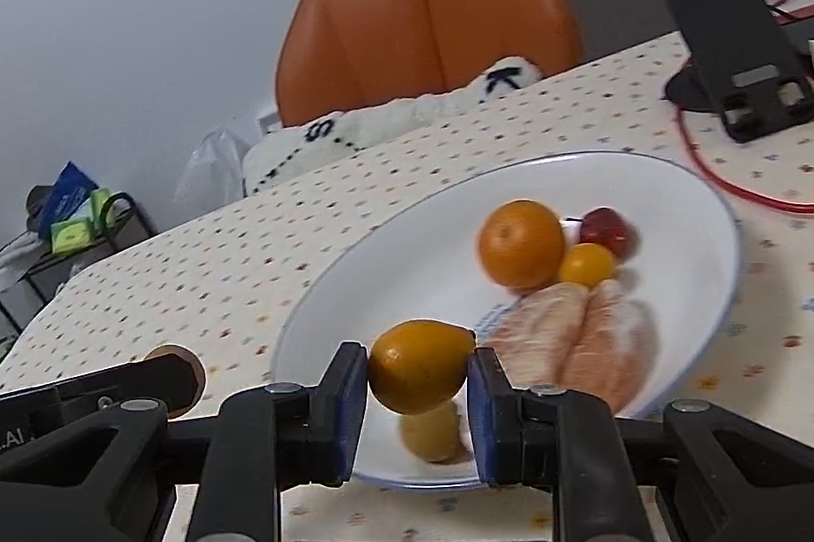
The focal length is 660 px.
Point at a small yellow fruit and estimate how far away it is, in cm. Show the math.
Pixel: (419, 358)
Edges: (402, 413), (432, 320)
Size in the image = sqrt((432 - 402)^2 + (413 - 320)^2) = 98 px
Actual size: about 2.1 cm
Distance = focal length * actual size / size in the image = 660 * 2.1 / 98 = 14.1 cm
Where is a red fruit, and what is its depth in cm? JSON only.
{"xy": [602, 226], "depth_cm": 29.6}
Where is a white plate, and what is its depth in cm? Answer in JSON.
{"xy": [414, 266], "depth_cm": 34.7}
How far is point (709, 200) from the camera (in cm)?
25.8
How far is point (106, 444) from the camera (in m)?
0.080
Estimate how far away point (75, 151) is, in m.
1.920
